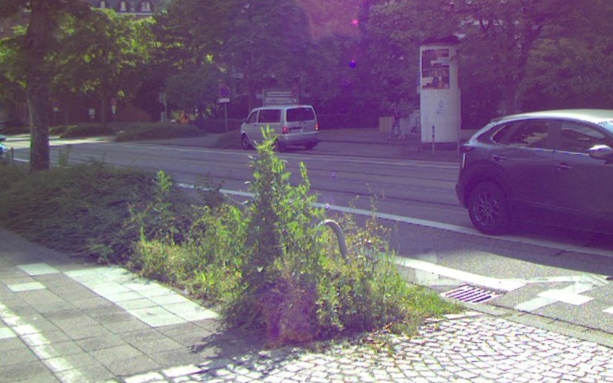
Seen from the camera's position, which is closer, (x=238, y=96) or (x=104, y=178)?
(x=104, y=178)

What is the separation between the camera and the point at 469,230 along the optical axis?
9.38 metres

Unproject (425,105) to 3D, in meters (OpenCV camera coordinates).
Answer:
(4.54, -3.15, 27.10)

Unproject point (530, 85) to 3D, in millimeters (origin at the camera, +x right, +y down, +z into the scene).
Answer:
(9444, -4257, 29652)

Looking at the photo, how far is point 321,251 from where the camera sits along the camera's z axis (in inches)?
283

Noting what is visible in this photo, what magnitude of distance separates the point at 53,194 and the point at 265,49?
28371mm

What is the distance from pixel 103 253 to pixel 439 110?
20554 millimetres

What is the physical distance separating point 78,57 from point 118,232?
54.9 metres

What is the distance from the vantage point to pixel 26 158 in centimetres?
1394

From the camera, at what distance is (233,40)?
36190 mm

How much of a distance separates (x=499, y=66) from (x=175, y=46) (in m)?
42.5

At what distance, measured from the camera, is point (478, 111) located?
3323cm

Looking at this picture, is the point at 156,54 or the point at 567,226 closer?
the point at 567,226

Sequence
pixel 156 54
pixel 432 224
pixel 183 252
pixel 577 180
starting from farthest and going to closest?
1. pixel 156 54
2. pixel 432 224
3. pixel 577 180
4. pixel 183 252

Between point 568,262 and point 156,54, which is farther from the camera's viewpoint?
point 156,54

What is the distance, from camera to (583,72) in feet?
95.3

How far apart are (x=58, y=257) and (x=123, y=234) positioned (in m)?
0.72

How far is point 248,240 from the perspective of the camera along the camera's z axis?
5.75 metres

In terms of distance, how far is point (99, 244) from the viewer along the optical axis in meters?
8.08

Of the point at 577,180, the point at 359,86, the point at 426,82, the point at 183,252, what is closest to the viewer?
the point at 183,252

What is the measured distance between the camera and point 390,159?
21.1 metres

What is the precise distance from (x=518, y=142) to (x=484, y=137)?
34.5 inches

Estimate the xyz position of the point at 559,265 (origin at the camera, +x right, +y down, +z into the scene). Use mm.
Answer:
(2554, 711, 7214)
